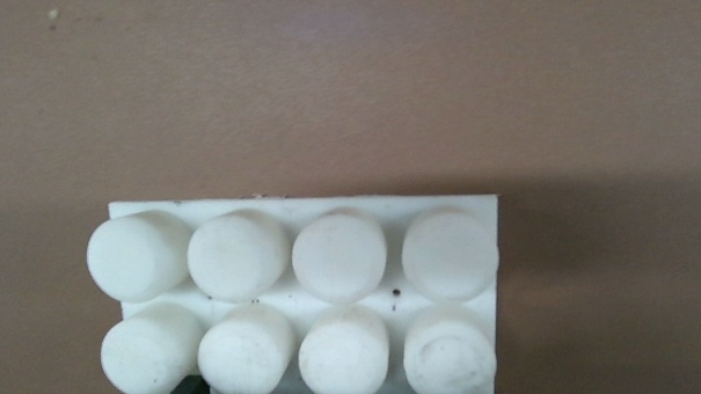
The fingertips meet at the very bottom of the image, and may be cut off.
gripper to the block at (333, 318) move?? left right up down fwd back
0.0 in left, 1.5 in up, 1.3 in back.
